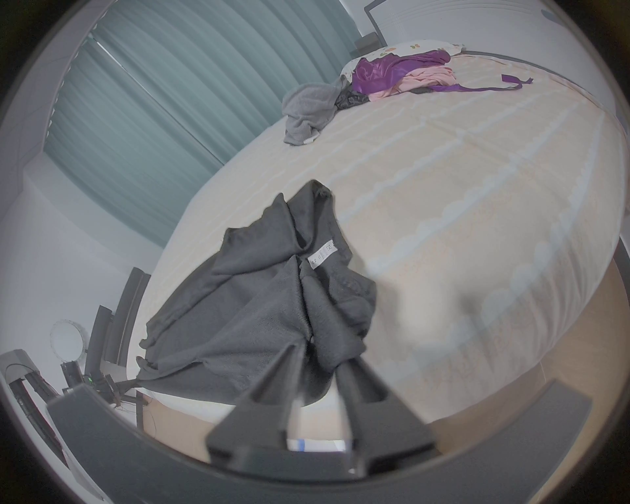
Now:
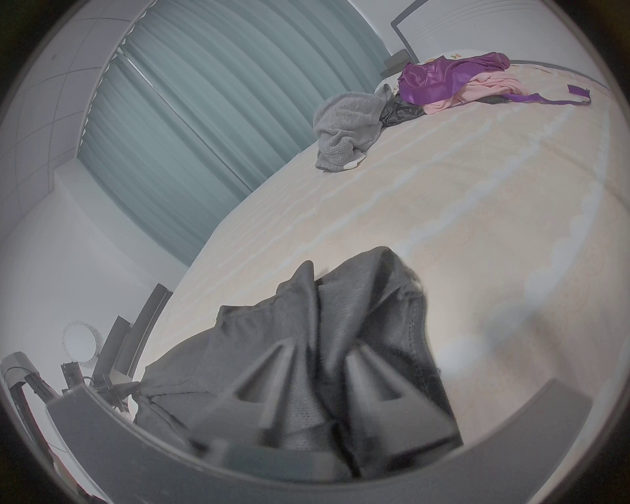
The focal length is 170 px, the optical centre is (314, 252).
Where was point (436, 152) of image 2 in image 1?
[360, 132]
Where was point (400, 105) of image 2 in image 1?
[351, 94]
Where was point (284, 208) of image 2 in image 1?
[260, 173]
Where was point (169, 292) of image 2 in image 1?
[146, 275]
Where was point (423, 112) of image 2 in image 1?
[368, 99]
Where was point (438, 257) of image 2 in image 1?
[341, 183]
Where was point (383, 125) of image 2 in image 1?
[337, 109]
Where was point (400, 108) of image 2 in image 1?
[351, 95]
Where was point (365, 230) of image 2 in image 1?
[311, 177]
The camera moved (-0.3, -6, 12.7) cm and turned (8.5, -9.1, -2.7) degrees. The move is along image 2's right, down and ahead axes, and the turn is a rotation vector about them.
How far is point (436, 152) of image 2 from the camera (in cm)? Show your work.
Same point in image 1: (360, 132)
Lens distortion: too large to triangulate
Depth by eye ≈ 15.3 cm
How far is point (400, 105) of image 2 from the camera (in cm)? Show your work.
Same point in image 1: (351, 94)
Lens distortion: too large to triangulate
Depth by eye ≈ 27.5 cm
